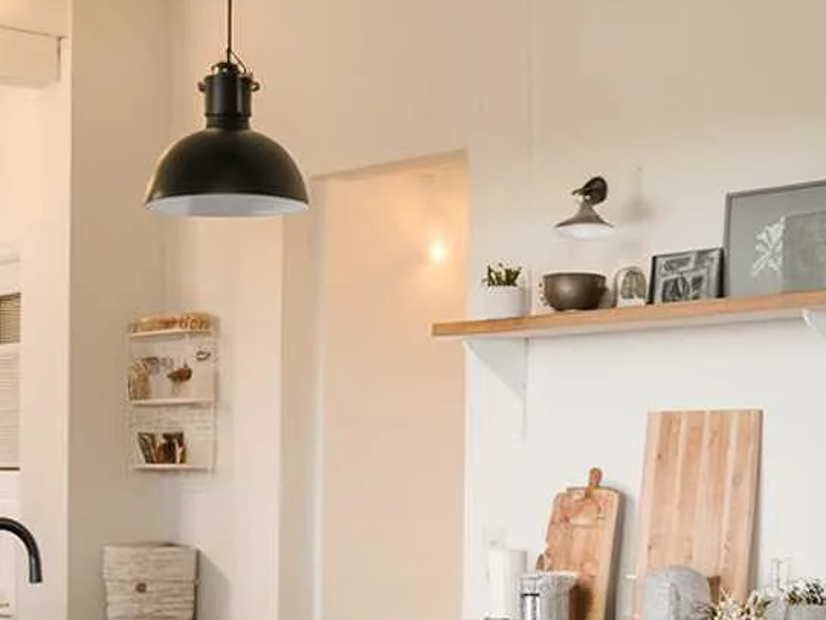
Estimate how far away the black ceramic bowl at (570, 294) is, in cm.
483.2
